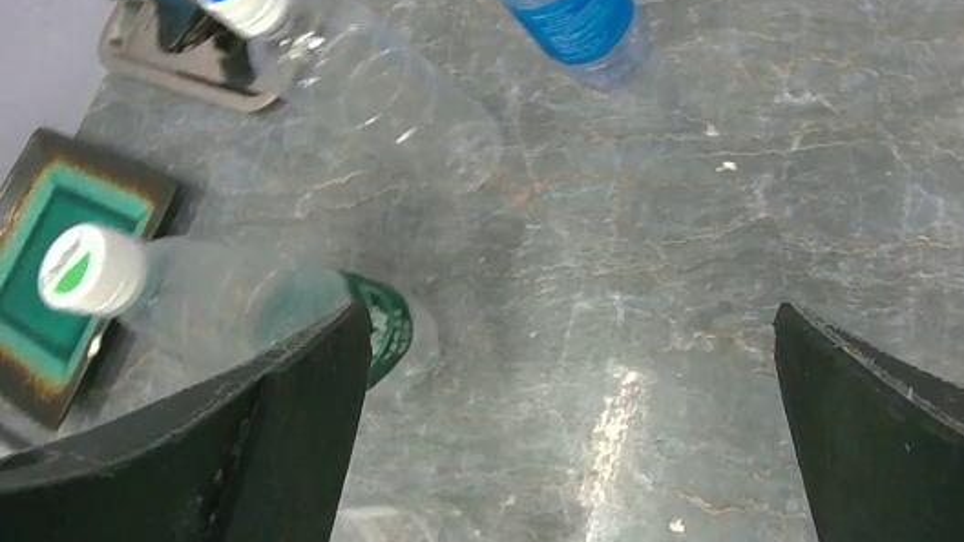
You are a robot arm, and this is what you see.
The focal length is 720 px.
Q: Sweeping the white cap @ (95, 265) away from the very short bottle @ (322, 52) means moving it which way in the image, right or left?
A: left
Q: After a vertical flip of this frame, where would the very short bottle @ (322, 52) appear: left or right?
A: left
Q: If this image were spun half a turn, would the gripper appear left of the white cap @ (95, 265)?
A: yes
